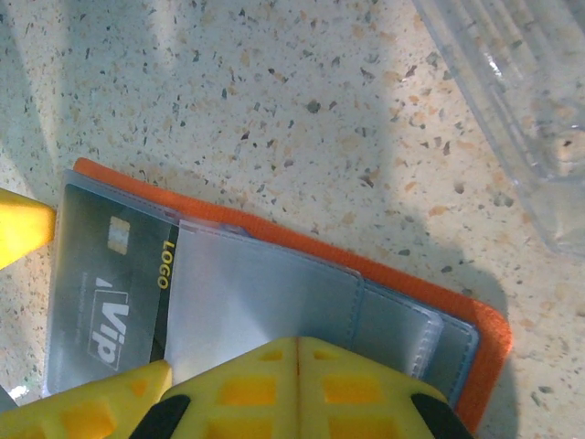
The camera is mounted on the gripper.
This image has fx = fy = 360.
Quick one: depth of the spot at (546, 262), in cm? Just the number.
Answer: 7.1
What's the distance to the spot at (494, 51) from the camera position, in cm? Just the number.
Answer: 7.3
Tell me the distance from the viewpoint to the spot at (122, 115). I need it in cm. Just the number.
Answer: 13.2
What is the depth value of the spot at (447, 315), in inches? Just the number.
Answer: 3.1
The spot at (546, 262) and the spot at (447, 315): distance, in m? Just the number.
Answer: 0.022
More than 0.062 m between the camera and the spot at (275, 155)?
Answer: Yes.
